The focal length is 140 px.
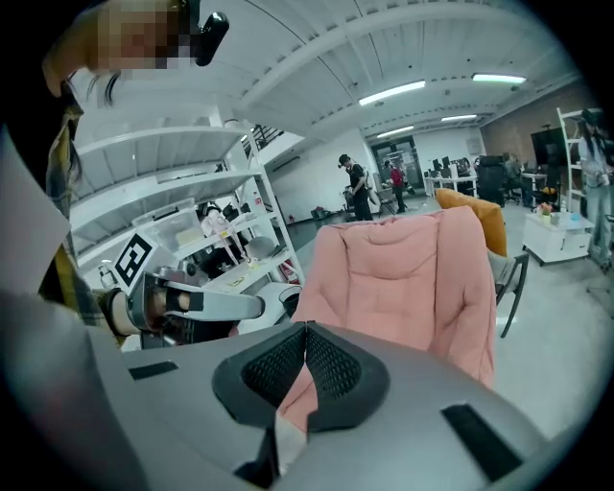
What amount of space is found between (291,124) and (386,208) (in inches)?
128.62

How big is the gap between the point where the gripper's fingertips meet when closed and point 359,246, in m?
0.506

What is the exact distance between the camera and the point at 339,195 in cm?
437.3

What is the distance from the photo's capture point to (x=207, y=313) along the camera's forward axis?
0.122m

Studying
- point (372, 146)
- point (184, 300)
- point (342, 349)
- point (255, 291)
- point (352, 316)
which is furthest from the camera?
point (372, 146)

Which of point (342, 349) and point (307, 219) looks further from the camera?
point (307, 219)

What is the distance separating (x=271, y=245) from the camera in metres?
1.463

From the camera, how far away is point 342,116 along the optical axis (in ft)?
8.510

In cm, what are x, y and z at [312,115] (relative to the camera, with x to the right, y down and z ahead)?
(8.3, -295.4, 252.8)

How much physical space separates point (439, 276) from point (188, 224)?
4.254 feet

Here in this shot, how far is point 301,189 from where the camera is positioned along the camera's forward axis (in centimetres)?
477.0

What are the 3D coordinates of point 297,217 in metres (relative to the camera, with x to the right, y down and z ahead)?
(-0.392, -1.199, 5.281)

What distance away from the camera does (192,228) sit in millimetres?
804

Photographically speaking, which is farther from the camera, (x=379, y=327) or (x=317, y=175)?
(x=317, y=175)

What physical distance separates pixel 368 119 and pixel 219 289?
4.841m

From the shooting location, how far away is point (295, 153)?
420.4 centimetres

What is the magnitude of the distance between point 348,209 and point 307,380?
432.3 cm

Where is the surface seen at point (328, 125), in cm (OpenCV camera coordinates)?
(47.5, -295.0, 280.6)

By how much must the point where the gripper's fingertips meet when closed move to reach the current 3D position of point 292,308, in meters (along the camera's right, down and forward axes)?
(-0.133, 0.449, 1.083)

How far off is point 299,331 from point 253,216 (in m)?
1.208

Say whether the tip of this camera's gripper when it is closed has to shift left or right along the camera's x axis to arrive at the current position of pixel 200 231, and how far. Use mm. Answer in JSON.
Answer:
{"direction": "left", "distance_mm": 715}

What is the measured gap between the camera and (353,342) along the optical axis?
0.073m

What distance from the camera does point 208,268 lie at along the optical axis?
5.801 ft

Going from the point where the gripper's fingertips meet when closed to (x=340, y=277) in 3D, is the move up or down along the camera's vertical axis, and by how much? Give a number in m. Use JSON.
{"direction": "down", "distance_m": 0.062}

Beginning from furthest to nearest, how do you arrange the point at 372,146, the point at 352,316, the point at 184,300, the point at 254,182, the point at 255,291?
the point at 372,146 → the point at 255,291 → the point at 254,182 → the point at 352,316 → the point at 184,300

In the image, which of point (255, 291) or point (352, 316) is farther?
point (255, 291)

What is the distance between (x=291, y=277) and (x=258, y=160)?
4.429 feet
